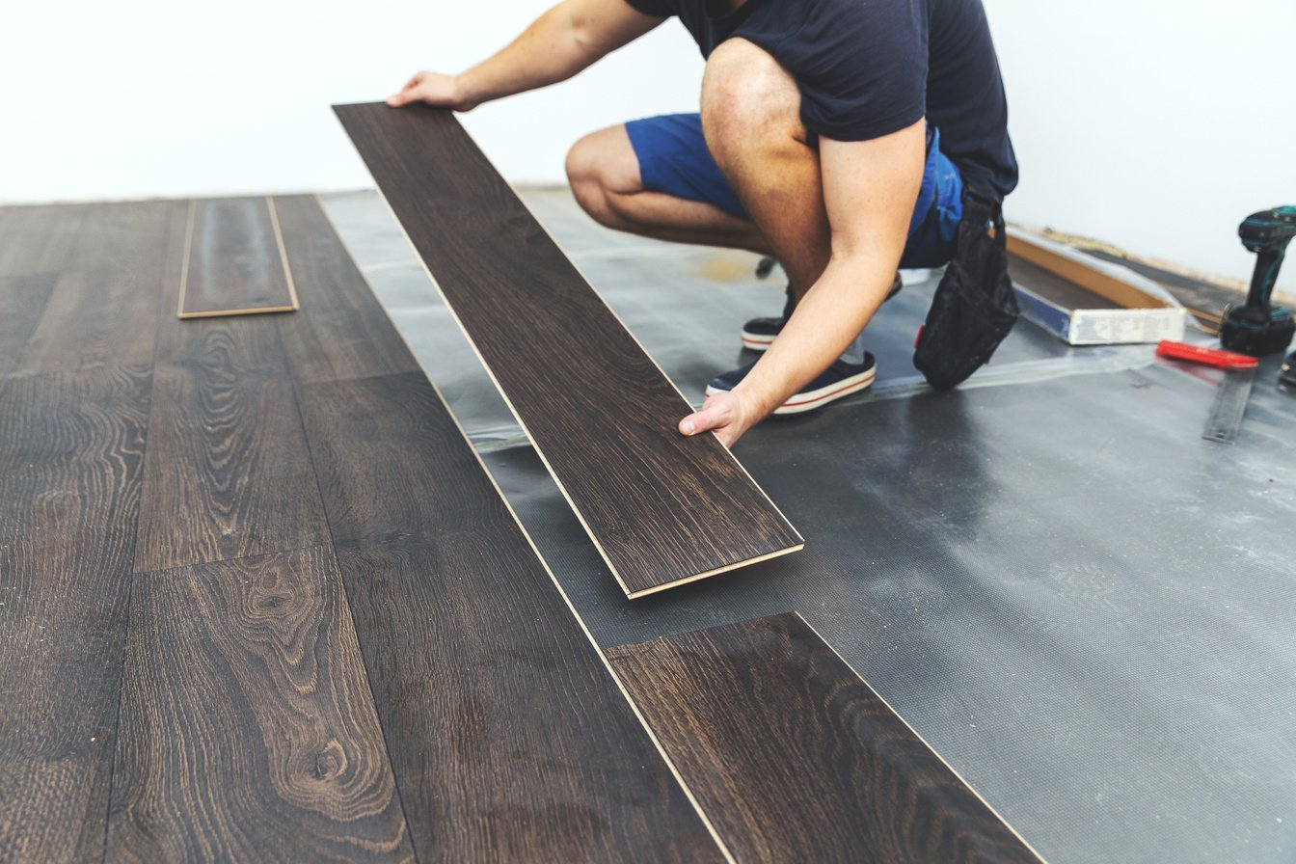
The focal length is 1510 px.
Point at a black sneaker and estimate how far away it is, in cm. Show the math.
Pixel: (813, 391)
Edge pixels: (707, 391), (873, 380)
Span in the image = sqrt((873 - 707)**2 + (391 - 380)**2) = 166 px
Actual span ~ 25.8 cm
Distance from the camera = focal length * actual span / span in the image = 1510 * 25.8 / 166 = 234.7 cm
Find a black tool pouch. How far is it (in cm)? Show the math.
Pixel: (968, 298)
Edge pixels: (945, 389), (991, 200)
Span in the image = sqrt((991 - 945)**2 + (389 - 200)**2) = 195 px
Actual span ~ 30.1 cm
Distance from the camera = focal length * actual span / span in the image = 1510 * 30.1 / 195 = 233.1 cm
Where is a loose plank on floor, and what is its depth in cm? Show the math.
Pixel: (565, 364)
Edge pixels: (371, 104), (720, 570)
Span in the image = sqrt((720 - 371)**2 + (570 - 104)**2) = 582 px
Actual span ~ 80.4 cm
Distance from the camera = focal length * actual span / span in the image = 1510 * 80.4 / 582 = 208.6 cm
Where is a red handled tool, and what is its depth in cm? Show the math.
Pixel: (1204, 355)
Edge pixels: (1156, 347), (1258, 364)
Span in the image = sqrt((1258 - 1156)**2 + (364 - 347)**2) = 103 px
Actual span ~ 17.4 cm
Distance from the camera = focal length * actual span / span in the image = 1510 * 17.4 / 103 = 255.1 cm
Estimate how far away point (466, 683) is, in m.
1.669
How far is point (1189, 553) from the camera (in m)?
1.957
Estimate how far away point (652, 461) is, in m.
1.943
